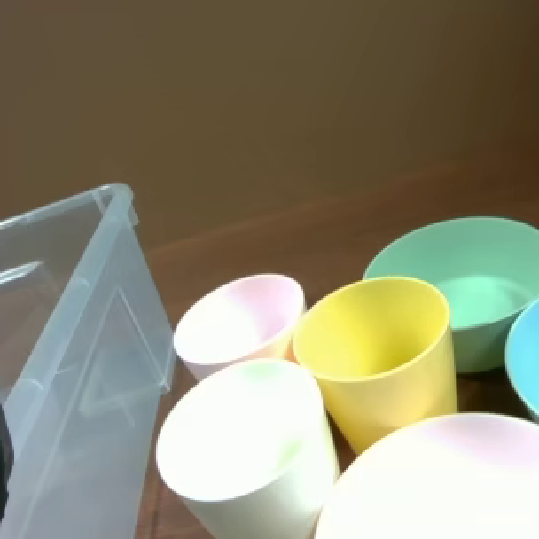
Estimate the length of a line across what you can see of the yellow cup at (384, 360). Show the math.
Real span ≈ 7.8 cm
Opposite edges: (352, 285), (411, 422)
Apparent span = √((411 − 352)² + (422 − 285)²) = 149 px
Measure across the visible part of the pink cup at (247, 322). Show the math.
Real span ≈ 7.5 cm
Opposite edges: (174, 341), (303, 308)
Apparent span = √((303 − 174)² + (341 − 308)²) = 133 px
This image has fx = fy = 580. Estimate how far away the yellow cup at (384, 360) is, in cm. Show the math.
Distance from the camera = focal length × real span ÷ apparent span = 580 × 7.8 ÷ 149 = 30.4 cm
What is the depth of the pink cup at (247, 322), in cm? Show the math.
Distance from the camera = focal length × real span ÷ apparent span = 580 × 7.5 ÷ 133 = 32.7 cm
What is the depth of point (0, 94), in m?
0.57
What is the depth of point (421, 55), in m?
0.57
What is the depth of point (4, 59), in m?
0.56
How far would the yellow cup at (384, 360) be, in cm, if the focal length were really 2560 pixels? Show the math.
Distance from the camera = focal length × real span ÷ apparent span = 2560 × 7.8 ÷ 149 = 134.0 cm
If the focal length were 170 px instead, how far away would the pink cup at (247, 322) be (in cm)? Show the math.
Distance from the camera = focal length × real span ÷ apparent span = 170 × 7.5 ÷ 133 = 9.6 cm
